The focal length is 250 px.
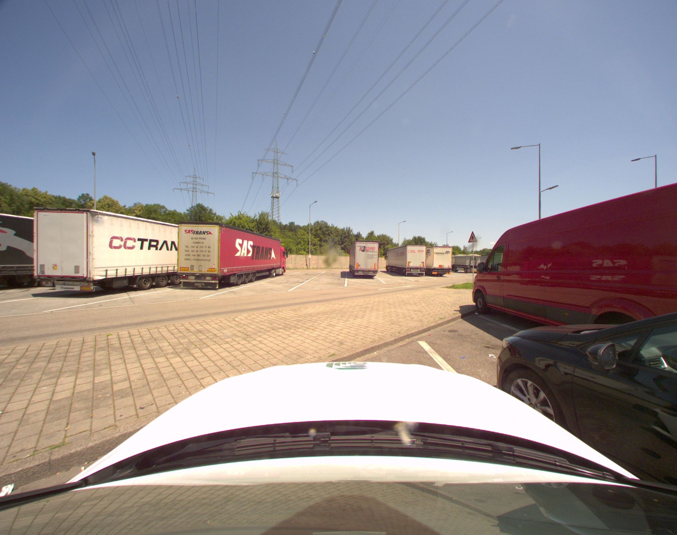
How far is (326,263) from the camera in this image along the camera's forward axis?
52.1 m

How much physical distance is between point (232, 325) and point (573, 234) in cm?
703

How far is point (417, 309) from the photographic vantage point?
813cm

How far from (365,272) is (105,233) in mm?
20453

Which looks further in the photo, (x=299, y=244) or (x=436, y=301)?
(x=299, y=244)

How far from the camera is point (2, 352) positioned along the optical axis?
4072mm

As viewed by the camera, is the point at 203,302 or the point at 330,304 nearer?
the point at 330,304

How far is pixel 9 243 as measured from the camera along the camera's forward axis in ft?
44.0

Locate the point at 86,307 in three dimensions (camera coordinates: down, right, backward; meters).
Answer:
(1.58, -9.81, -9.68)

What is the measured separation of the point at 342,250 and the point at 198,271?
43.8 metres

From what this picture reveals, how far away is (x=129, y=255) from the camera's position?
44.2 feet

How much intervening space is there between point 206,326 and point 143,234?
480 inches

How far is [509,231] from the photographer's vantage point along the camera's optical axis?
665 cm

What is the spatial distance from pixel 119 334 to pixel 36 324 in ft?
13.5

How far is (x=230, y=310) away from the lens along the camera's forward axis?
841 cm

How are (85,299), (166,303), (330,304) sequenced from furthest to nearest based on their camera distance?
1. (85,299)
2. (166,303)
3. (330,304)

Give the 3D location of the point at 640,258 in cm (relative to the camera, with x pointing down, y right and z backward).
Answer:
(-10, 400, -341)

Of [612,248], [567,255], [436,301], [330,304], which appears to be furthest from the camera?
[436,301]

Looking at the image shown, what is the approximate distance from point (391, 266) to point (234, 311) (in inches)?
1437

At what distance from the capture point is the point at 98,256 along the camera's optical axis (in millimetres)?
11822

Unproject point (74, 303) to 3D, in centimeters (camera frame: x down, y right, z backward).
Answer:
(153, -1116, -1051)

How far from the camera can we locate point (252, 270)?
66.8ft
